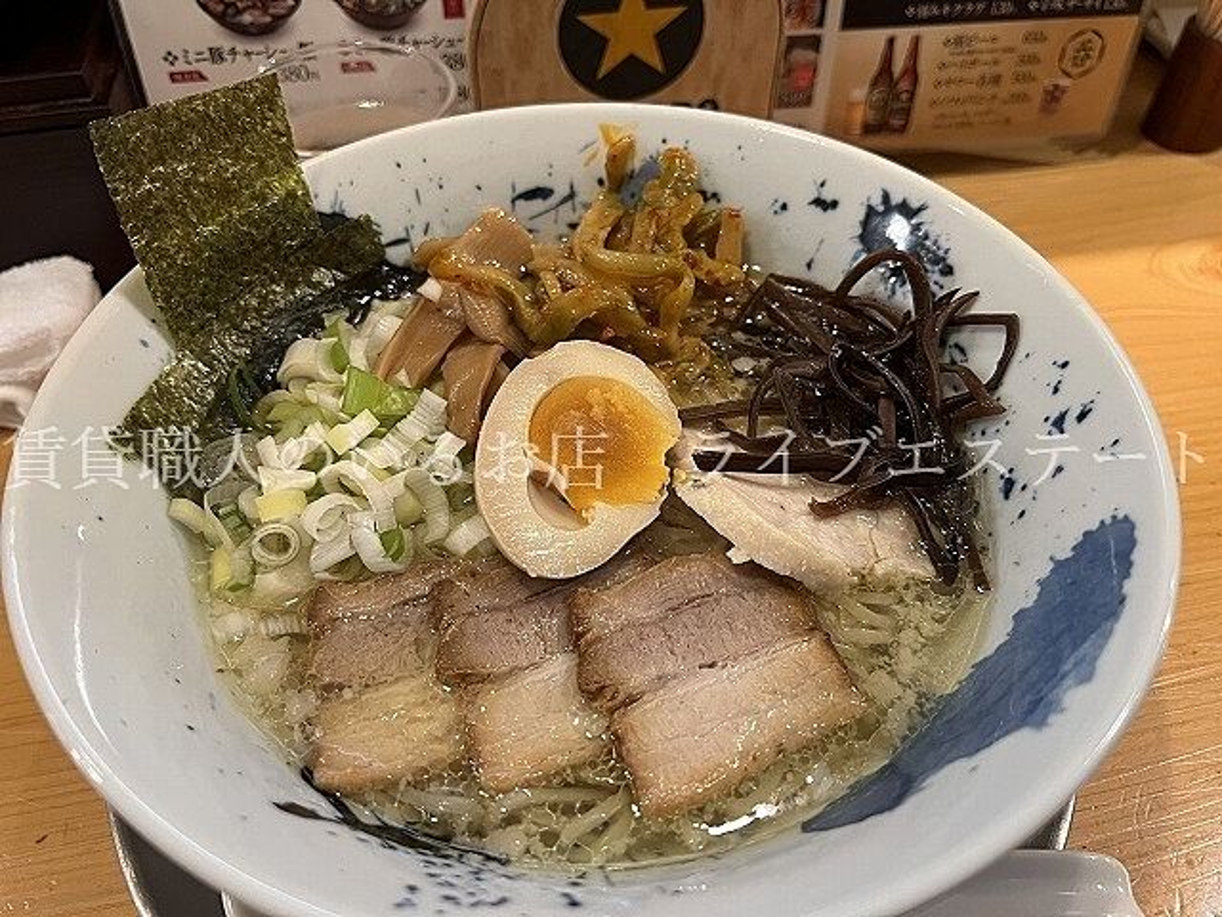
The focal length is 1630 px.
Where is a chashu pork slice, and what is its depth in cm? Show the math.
Pixel: (804, 533)
Edges: (676, 490), (932, 568)
Apparent size = sqrt((932 - 676)**2 + (568 - 490)**2) = 268 px
Real size ~ 5.5 cm
Distance from the camera = focal length * real size / apparent size = 1630 * 5.5 / 268 = 33.5 cm
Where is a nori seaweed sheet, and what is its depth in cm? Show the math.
Pixel: (220, 243)
Edges: (178, 488), (228, 86)
Apparent size = sqrt((228 - 178)**2 + (488 - 86)**2) = 405 px
Real size ~ 8.6 cm
Distance from the camera = focal length * real size / apparent size = 1630 * 8.6 / 405 = 34.6 cm
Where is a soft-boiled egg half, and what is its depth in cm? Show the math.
Pixel: (573, 457)
Edges: (529, 574), (615, 350)
Apparent size = sqrt((615 - 529)**2 + (574 - 350)**2) = 240 px
Real size ~ 5.1 cm
Distance from the camera = focal length * real size / apparent size = 1630 * 5.1 / 240 = 34.6 cm
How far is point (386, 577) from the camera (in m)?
0.339
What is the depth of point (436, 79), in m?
0.419
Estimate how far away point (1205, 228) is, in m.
0.450
